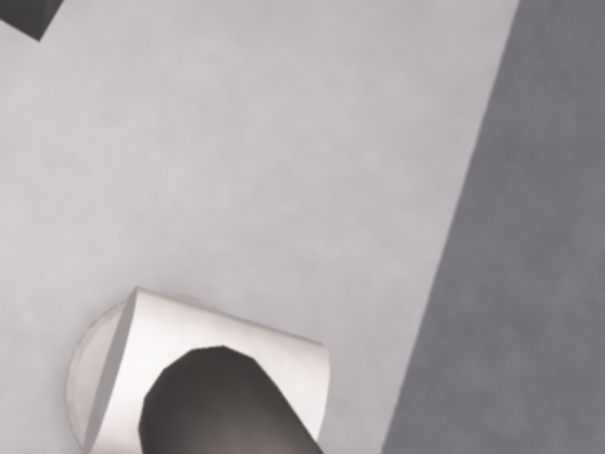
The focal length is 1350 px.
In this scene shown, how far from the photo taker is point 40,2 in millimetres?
700

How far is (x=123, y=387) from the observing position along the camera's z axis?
578 millimetres

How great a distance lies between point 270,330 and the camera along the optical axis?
62.7 centimetres

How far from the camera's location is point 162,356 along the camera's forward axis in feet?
1.919
